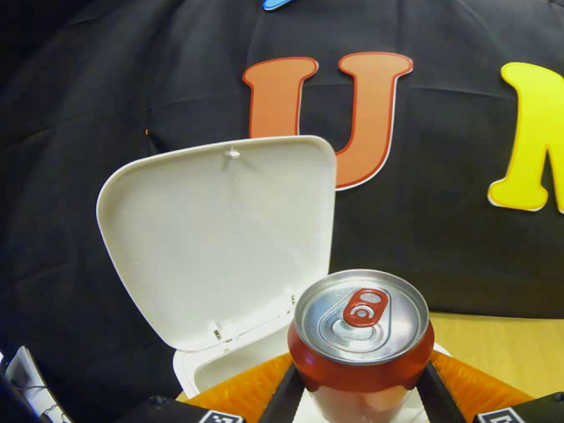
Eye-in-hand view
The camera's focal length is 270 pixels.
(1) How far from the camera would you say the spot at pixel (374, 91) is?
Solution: About 37.2 cm.
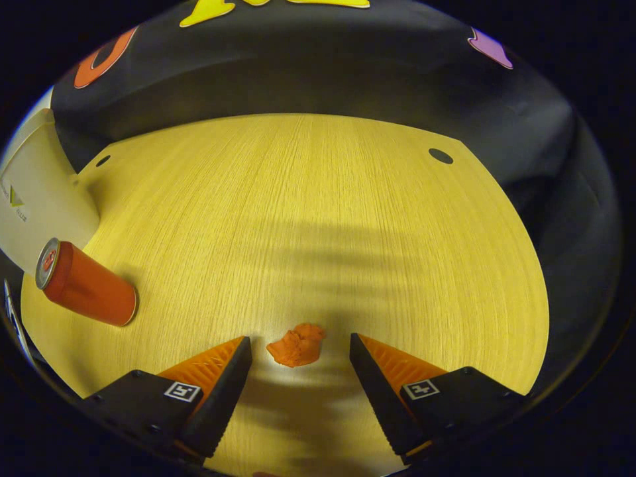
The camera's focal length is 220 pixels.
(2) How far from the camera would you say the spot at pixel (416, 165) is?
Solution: About 32.4 cm.
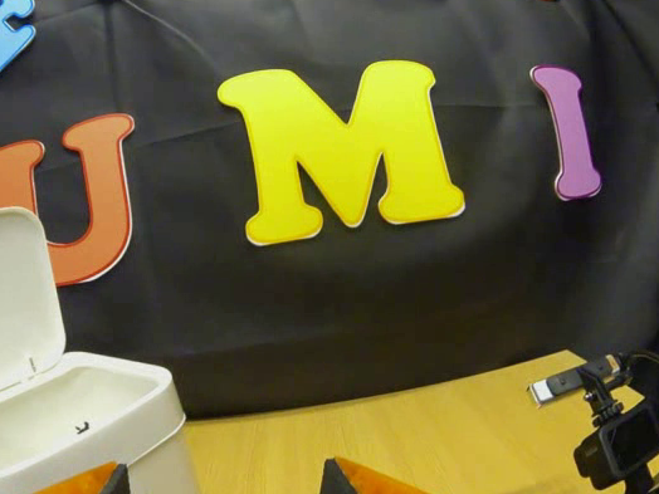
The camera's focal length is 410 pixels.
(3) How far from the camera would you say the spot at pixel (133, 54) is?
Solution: About 54.7 cm.
